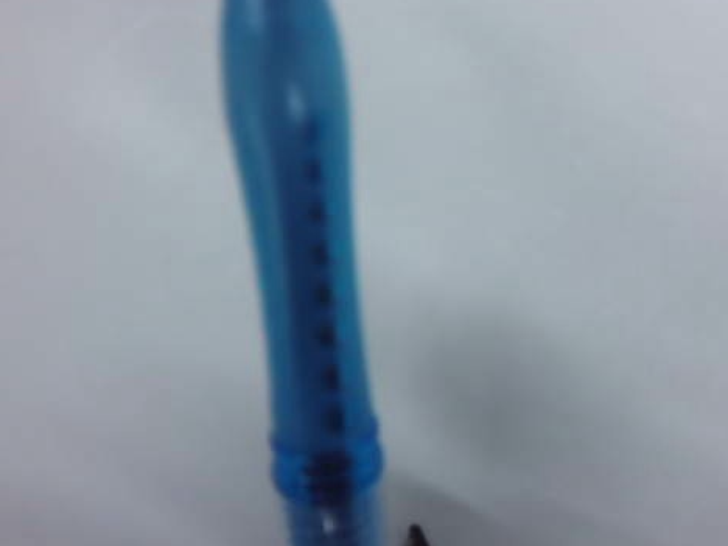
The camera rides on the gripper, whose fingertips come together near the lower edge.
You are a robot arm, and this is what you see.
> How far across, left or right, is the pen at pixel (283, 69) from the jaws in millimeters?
left by 16 millimeters
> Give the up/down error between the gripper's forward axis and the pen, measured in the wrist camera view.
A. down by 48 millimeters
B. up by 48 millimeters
B. up by 48 millimeters
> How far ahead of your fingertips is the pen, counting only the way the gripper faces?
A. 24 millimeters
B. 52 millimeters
B. 52 millimeters
